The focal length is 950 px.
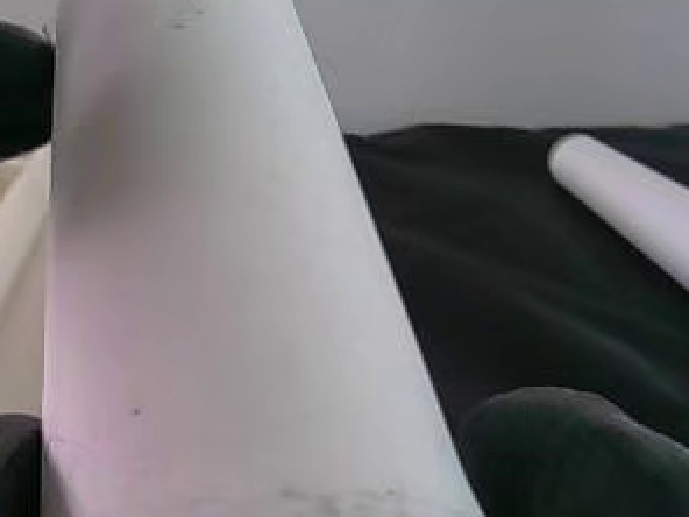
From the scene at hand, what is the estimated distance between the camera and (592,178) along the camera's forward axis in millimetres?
495

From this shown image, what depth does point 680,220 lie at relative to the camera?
1.438 ft

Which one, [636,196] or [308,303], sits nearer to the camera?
[308,303]

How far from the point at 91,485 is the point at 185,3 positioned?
0.220 ft

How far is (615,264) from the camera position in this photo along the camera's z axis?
1.442 feet

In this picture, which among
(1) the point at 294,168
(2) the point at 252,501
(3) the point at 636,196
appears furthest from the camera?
(3) the point at 636,196

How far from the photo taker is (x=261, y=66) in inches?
4.21

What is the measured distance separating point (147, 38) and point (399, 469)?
6.7 centimetres

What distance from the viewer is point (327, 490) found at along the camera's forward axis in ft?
0.21

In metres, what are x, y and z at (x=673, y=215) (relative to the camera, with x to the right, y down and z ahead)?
(0.141, -0.017, 0.444)

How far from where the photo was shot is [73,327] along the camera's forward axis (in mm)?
85

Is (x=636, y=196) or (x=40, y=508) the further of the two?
(x=636, y=196)

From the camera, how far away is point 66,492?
72mm

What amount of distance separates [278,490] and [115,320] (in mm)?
26

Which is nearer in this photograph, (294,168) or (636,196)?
(294,168)

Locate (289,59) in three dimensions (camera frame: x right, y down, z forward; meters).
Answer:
(-0.007, -0.022, 0.110)

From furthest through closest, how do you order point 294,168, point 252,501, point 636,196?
1. point 636,196
2. point 294,168
3. point 252,501

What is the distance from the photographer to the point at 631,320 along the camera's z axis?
0.38m

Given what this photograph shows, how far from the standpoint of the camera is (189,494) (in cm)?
6.7

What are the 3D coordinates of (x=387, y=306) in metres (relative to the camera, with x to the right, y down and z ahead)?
(0.004, 0.004, 0.086)

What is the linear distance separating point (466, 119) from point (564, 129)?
5.4cm

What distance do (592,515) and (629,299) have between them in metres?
0.34
